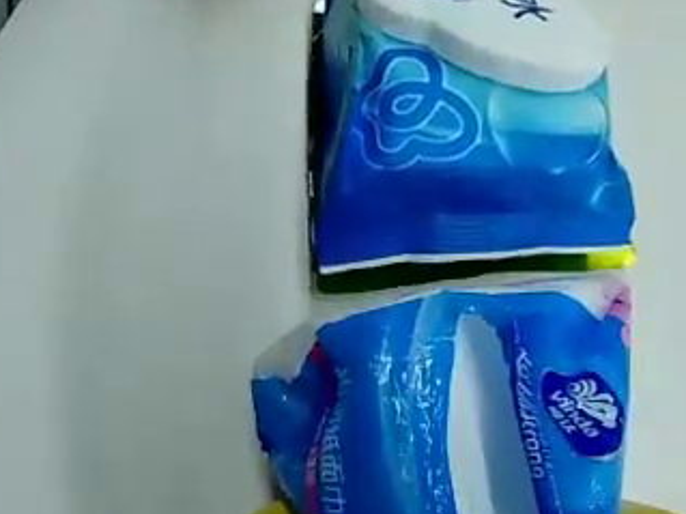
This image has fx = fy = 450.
Q1. Which lies at the greater depth: point <491, 108> or point <231, 506>?
1. point <491, 108> 2. point <231, 506>
A1. 2.

Q2. What distance separates point <491, 108> from point <394, 452>?
1. 8 cm 2. 4 cm
A2. 1.

Q3. 20 cm: is point <190, 401> farther than that from the camera?
1. Yes 2. No
A3. 2.

